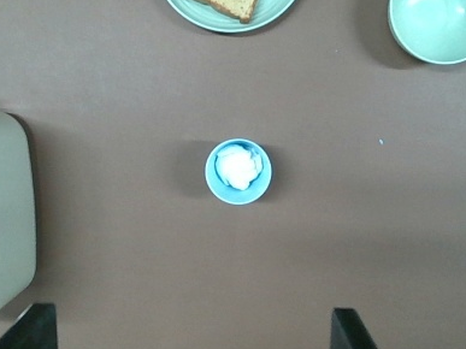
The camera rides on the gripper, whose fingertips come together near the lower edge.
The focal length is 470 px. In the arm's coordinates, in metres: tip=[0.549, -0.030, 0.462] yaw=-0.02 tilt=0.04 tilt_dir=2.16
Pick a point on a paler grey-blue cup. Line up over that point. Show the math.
Paler grey-blue cup: pixel (239, 171)
Where the gripper would land: (225, 188)
Error right in the picture ≈ 0.018 m
Error up in the picture ≈ 0.021 m
Picture right, in the arm's axes = (cos(yaw), sin(yaw)) = (cos(-0.02), sin(-0.02)) = (1.000, -0.020)
Picture up, in the arm's axes = (-sin(yaw), cos(yaw)) = (0.020, 1.000)
Move = error right × picture right + error up × picture up = 0.018 × (1.000, -0.020) + 0.021 × (0.020, 1.000) = (0.018, 0.021) m
Target = tip + move = (0.549, -0.030) + (0.018, 0.021) = (0.567, -0.009) m
Distance to move = √(0.018² + 0.021²) = 0.028 m
Lined up to begin with (within 0.02 m)? 0.028 ≥ 0.02, so no
